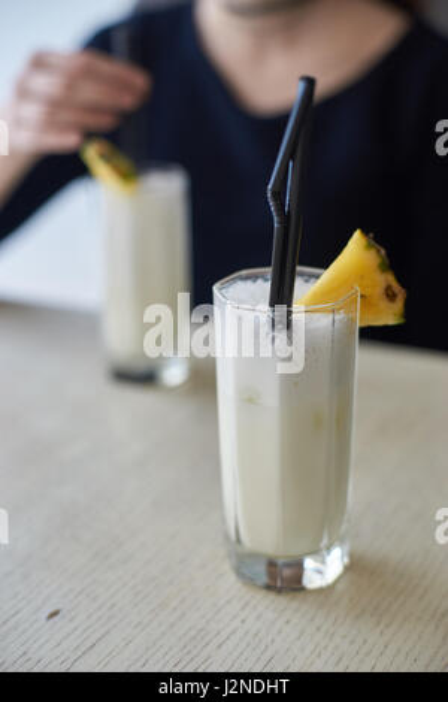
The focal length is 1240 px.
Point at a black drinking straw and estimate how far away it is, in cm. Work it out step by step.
Pixel: (288, 196)
Edges: (274, 306), (303, 76)
Span in pixels = sqrt((303 - 274)^2 + (306 - 76)^2) = 232 px
Physical span: about 10.2 cm
Distance = focal length * physical span / span in pixels = 1240 * 10.2 / 232 = 54.5 cm
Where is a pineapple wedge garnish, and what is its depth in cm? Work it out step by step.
Pixel: (366, 280)
Edges: (330, 266), (403, 306)
Span in pixels = sqrt((403 - 330)^2 + (306 - 266)^2) = 83 px
Physical span: about 3.8 cm
Distance = focal length * physical span / span in pixels = 1240 * 3.8 / 83 = 56.8 cm
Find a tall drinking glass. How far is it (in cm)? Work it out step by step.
Pixel: (285, 432)
Edges: (268, 271), (291, 587)
Span in pixels = sqrt((291 - 268)^2 + (587 - 271)^2) = 317 px
Physical span: about 15.0 cm
Distance = focal length * physical span / span in pixels = 1240 * 15.0 / 317 = 58.7 cm
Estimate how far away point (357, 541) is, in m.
0.64
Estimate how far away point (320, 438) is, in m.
0.58
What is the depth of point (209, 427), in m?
0.76
